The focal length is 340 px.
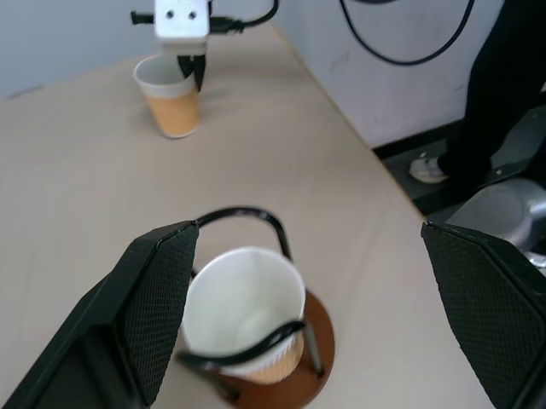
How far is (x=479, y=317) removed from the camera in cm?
7.6

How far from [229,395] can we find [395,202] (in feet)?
0.717

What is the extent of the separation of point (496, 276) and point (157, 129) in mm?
461

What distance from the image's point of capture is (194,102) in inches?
16.61

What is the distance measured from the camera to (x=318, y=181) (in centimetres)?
35.6

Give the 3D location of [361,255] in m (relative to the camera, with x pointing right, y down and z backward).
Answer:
(0.077, 0.043, -0.294)

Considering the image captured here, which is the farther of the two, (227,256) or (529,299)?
(227,256)

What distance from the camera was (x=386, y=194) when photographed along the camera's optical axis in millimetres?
327

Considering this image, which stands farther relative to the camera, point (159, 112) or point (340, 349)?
point (159, 112)

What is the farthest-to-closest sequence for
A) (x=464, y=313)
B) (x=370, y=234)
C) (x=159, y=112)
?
(x=159, y=112) > (x=370, y=234) > (x=464, y=313)

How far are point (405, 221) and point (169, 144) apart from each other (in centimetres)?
30.4

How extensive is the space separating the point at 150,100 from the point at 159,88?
32mm

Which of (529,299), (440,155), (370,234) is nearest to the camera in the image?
(529,299)

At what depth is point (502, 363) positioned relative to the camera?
0.068m

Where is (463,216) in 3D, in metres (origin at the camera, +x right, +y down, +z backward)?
(0.252, 0.014, -0.441)

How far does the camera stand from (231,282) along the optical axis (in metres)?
0.228

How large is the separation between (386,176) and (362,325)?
6.09 inches

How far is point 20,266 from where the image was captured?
0.363m

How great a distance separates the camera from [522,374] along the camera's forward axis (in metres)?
0.063

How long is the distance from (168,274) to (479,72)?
1018 millimetres

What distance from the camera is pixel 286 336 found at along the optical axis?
0.491 ft

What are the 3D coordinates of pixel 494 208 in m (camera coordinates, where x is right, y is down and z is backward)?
(0.268, 0.002, -0.403)

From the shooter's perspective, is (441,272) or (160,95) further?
(160,95)
